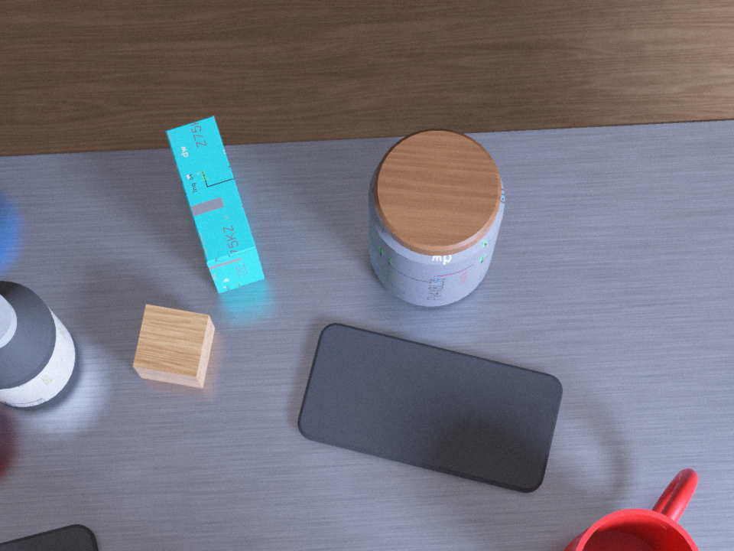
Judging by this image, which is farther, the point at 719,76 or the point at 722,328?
the point at 719,76

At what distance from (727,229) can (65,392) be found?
1.337ft

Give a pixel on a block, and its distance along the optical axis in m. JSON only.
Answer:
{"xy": [173, 346], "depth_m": 0.955}

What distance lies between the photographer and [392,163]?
887mm

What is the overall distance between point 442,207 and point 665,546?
22.8 centimetres

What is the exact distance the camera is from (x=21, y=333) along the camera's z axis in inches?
35.03

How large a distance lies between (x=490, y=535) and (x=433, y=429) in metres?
0.069

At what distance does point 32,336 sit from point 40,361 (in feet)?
0.054

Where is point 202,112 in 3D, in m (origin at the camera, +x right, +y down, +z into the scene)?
(-0.167, -0.165, 1.697)

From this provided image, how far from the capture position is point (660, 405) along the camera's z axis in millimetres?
983

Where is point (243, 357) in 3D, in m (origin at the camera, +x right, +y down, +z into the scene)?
(-0.073, 0.048, 0.991)

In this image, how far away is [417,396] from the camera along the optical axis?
0.976 meters

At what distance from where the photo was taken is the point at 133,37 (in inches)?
67.61

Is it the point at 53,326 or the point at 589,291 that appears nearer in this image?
the point at 53,326

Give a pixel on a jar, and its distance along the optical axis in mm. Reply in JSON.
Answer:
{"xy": [434, 216], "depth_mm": 880}

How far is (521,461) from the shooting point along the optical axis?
96.7 cm

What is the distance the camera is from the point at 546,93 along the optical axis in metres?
1.700

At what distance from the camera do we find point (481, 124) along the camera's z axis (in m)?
1.692

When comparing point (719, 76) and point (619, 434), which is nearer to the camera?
point (619, 434)
